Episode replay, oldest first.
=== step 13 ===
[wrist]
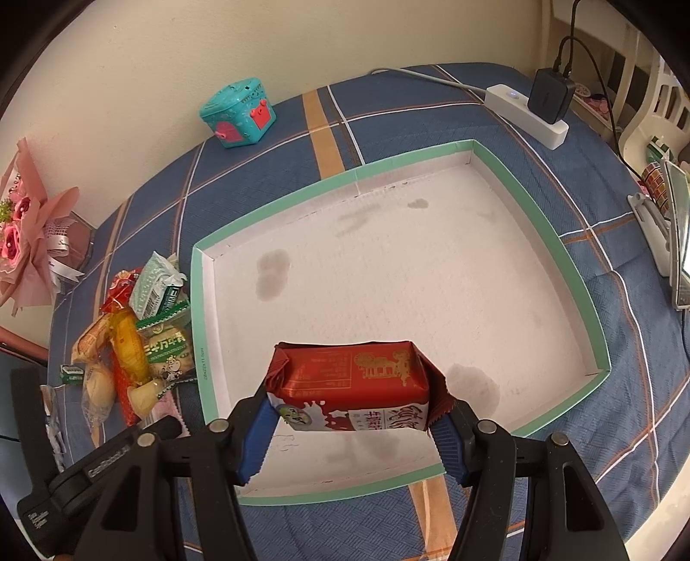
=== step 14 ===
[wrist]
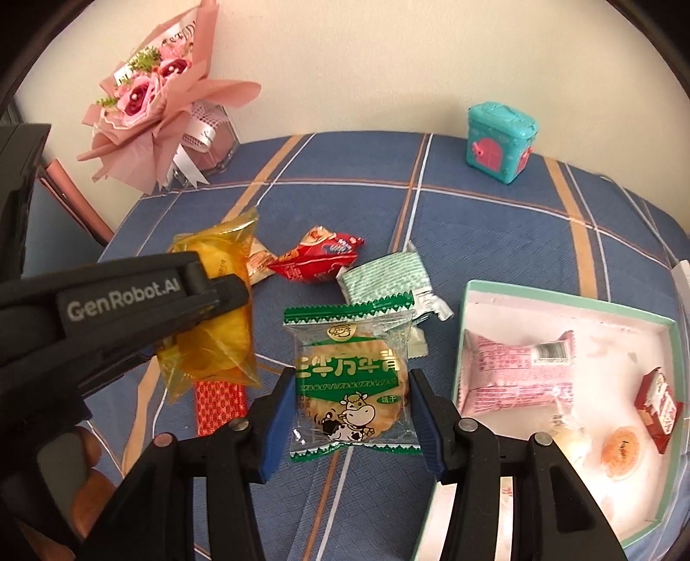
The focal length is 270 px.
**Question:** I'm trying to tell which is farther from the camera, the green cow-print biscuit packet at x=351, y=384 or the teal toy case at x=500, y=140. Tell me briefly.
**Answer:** the teal toy case

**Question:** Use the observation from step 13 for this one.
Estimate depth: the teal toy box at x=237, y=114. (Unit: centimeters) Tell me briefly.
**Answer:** 25.5 cm or so.

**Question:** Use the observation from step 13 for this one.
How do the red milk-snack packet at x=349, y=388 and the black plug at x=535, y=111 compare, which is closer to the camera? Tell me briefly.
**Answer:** Going with the red milk-snack packet.

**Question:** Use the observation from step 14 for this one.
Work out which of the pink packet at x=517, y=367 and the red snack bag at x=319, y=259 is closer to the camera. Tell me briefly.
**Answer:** Going with the pink packet.

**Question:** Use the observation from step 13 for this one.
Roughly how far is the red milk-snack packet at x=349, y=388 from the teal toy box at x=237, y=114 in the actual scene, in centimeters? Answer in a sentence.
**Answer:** They're about 35.2 cm apart.

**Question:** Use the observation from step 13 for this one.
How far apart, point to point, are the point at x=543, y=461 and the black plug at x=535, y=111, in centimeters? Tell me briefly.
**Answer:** Somewhere around 34.9 cm.

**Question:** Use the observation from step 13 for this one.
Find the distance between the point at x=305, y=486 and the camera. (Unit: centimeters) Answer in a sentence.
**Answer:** It's 16.0 cm away.

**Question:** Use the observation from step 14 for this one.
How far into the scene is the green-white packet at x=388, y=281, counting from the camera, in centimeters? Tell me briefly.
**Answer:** 18.1 cm, roughly.

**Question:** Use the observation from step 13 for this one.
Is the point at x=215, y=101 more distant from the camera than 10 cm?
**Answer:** yes

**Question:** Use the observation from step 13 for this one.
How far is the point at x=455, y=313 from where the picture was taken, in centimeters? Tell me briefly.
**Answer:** 17.8 cm, roughly.

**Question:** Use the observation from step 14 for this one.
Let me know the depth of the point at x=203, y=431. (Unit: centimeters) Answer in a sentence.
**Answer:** I'd estimate 18.6 cm.

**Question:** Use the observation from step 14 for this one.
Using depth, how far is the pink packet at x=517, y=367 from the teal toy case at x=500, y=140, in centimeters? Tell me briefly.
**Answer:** About 25.1 cm apart.

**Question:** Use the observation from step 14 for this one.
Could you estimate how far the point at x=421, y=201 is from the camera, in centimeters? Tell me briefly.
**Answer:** Roughly 26.9 cm from the viewpoint.

